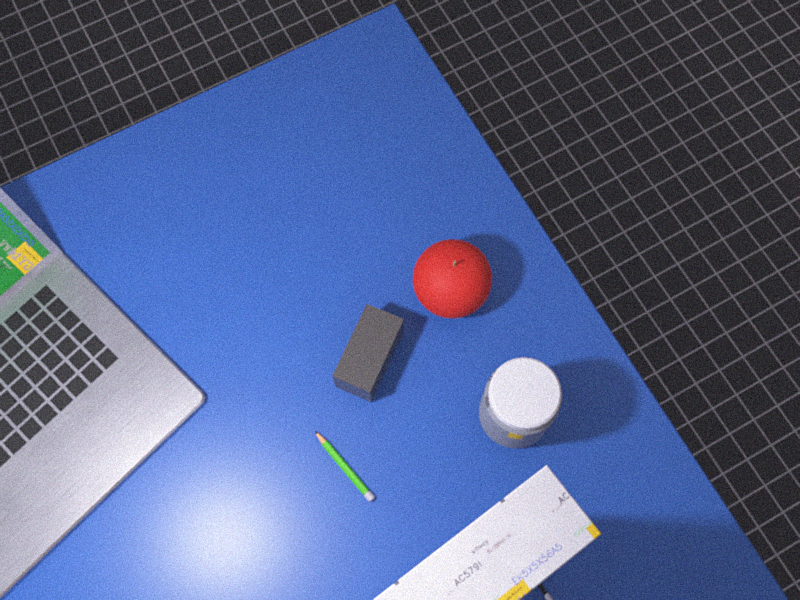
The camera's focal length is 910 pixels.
Prompt: Which object, the spot at (x=19, y=171) or the jar at (x=520, y=402), has more distance to the camera?
Response: spot at (x=19, y=171)

Prompt: Find the depth of the block at (x=368, y=353). Use cm.
Response: 86.1

Prompt: Can you see whether the spot at (x=382, y=321) or the spot at (x=519, y=174) is farther from the camera?
Response: spot at (x=519, y=174)

Prompt: Is the spot at (x=769, y=126) nearer the camera than the pencil at (x=346, y=468) is? Yes or no?
Response: no

Prompt: Find the depth of the spot at (x=509, y=483). Use cm.
Response: 86.4

